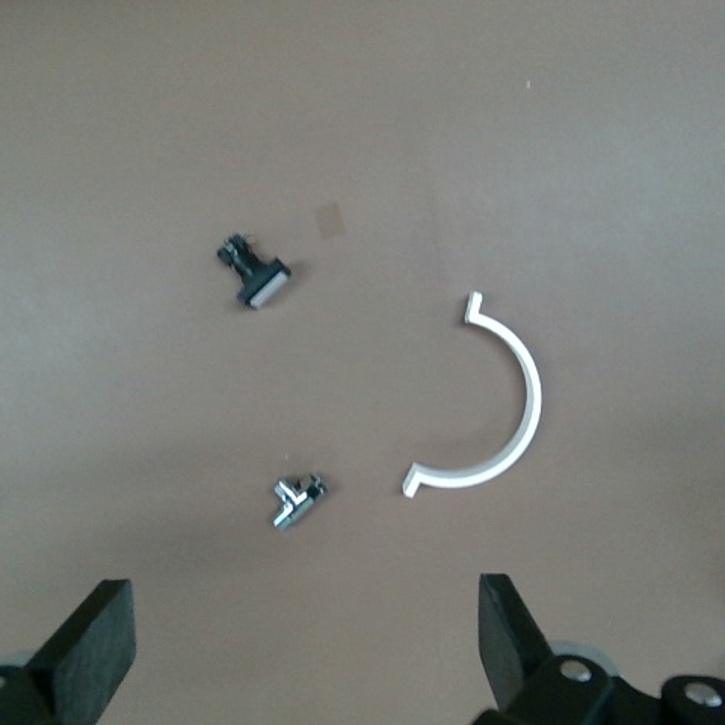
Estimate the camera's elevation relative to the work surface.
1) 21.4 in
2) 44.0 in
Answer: 1) 21.4 in
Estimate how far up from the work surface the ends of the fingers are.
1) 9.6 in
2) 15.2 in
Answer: 2) 15.2 in
